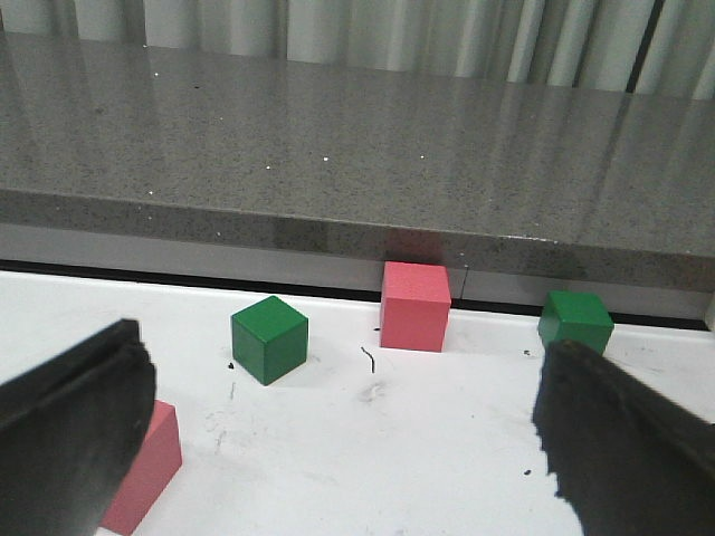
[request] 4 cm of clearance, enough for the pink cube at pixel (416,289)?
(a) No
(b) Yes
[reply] a
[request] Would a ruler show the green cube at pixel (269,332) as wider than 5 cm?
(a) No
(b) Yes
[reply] b
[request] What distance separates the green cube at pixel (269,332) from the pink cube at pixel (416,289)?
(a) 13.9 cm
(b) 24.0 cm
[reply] a
